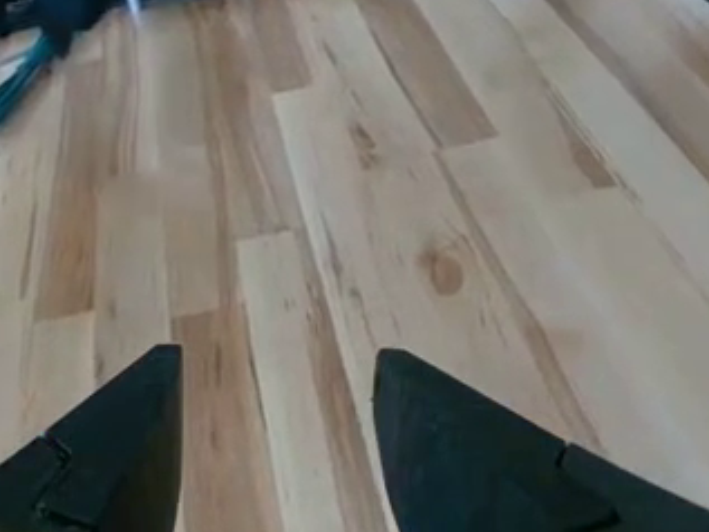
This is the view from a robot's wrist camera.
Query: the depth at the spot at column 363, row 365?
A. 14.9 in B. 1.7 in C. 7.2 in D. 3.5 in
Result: A.
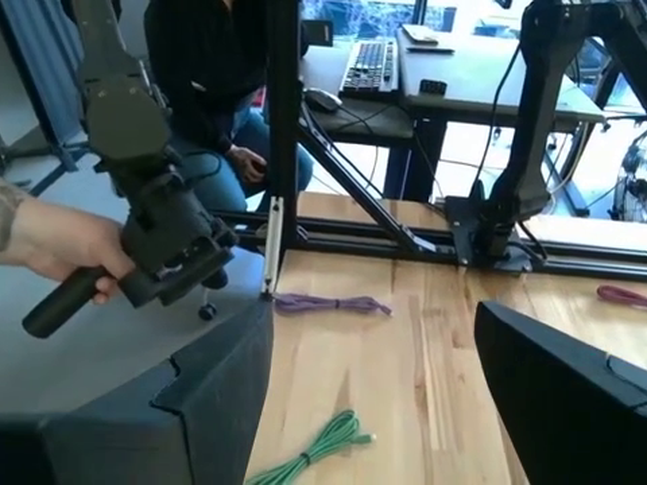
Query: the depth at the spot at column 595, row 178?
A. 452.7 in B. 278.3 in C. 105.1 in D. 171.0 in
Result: C.
